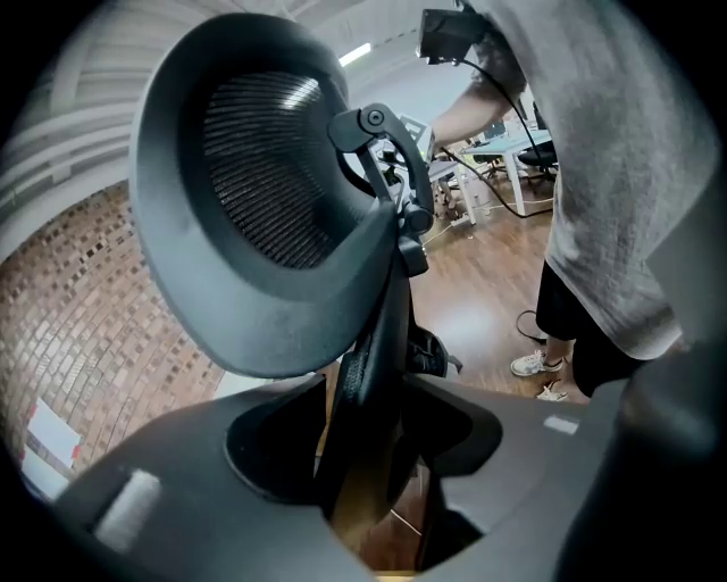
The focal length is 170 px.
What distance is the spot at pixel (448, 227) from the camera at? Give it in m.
1.911 m.
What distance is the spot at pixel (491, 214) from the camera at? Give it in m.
1.606 m.
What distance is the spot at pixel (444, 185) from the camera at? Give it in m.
2.175 m.
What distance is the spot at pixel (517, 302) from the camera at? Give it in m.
0.877 m.
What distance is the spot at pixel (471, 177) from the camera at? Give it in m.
2.511 m.
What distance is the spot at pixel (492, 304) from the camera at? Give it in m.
0.990 m.
